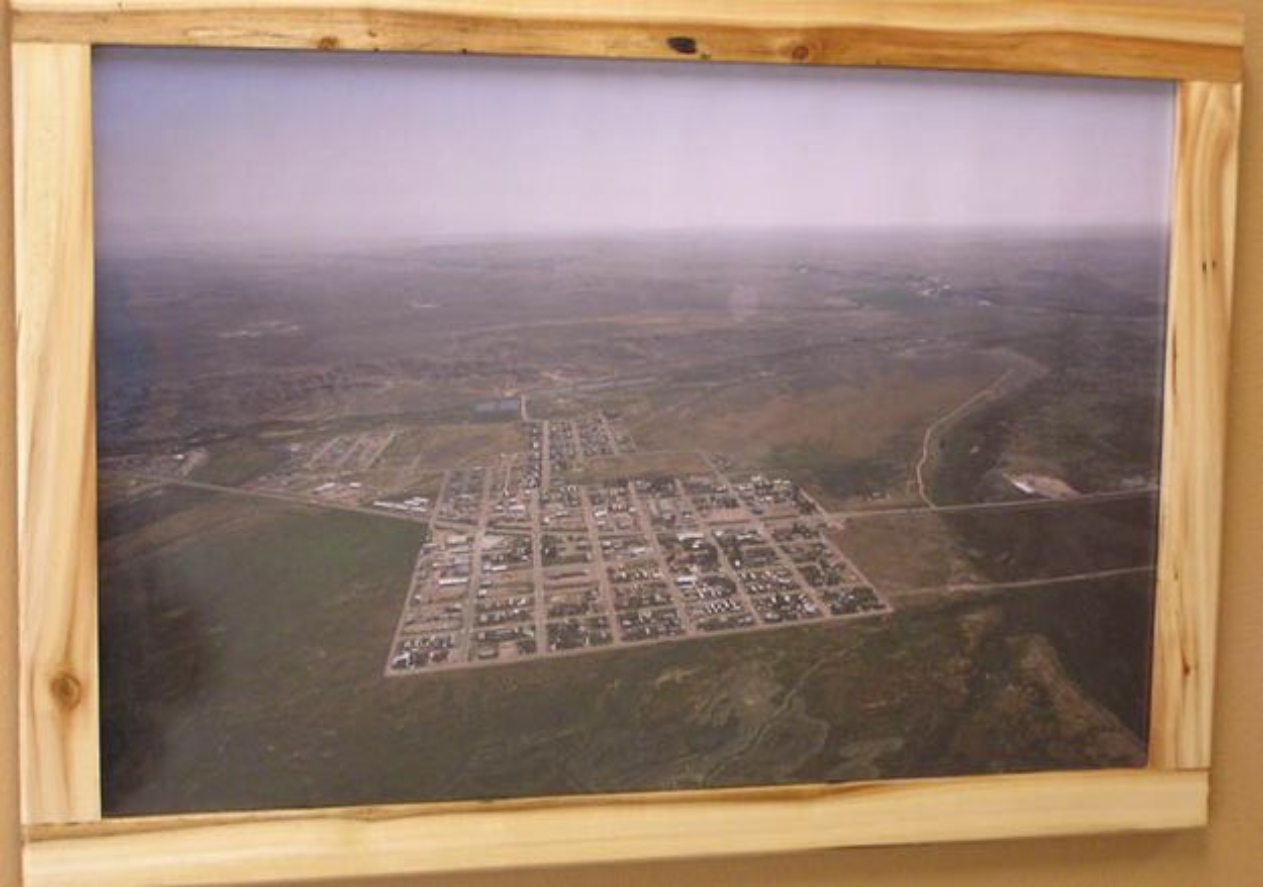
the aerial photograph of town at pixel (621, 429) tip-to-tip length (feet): 2.6
